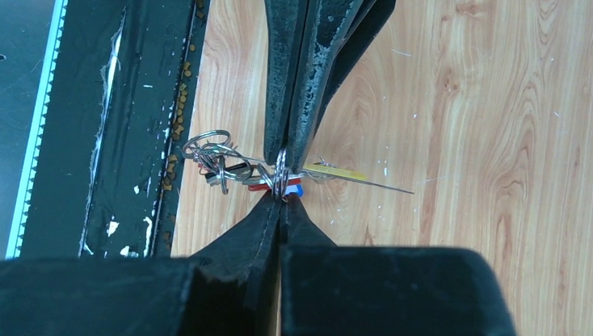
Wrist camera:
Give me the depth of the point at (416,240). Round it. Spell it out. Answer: Thirty-eight centimetres
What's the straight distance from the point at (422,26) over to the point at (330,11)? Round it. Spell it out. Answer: Thirty-four centimetres
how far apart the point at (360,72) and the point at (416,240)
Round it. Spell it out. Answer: Nineteen centimetres
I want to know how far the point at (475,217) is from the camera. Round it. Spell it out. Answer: Thirty-nine centimetres
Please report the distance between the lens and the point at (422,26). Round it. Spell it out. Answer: Thirty-eight centimetres
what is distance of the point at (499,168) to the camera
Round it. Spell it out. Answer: Thirty-nine centimetres
